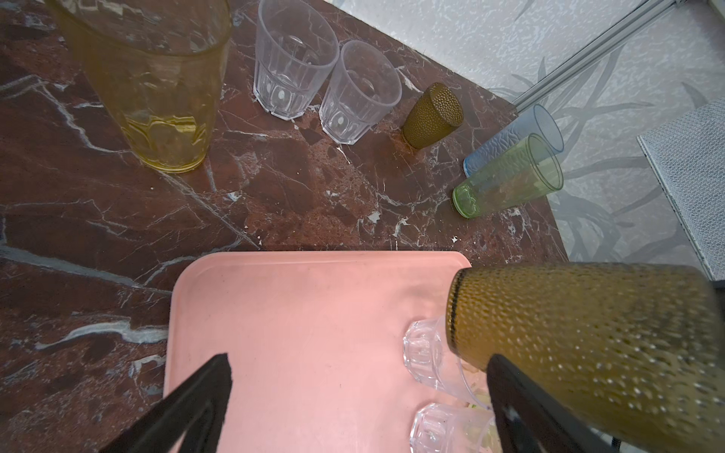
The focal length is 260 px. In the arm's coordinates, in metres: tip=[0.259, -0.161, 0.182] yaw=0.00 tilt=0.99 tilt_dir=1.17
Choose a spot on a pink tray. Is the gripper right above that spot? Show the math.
Pink tray: at (308, 316)
Going straight down, the gripper lands at: (260, 357)
Offset right in the image ~ 0.042 m
Offset up in the image ~ 0.034 m
Image right, in the arm's axes = (cos(yaw), sin(yaw)) = (cos(0.00), sin(0.00)) = (1.000, 0.000)
Image up, in the arm's axes = (-sin(yaw), cos(yaw)) = (0.000, 1.000)
Move = offset right * image right + offset up * image up = 0.042 * (1.000, 0.000) + 0.034 * (0.000, 1.000) = (0.042, 0.034) m
Goal = tip + move = (0.259, -0.161) + (0.042, 0.034) = (0.301, -0.127) m
Distance to move = sqrt(0.042**2 + 0.034**2) = 0.054 m
Lined up (within 0.02 m)? 0.054 >= 0.02, so no
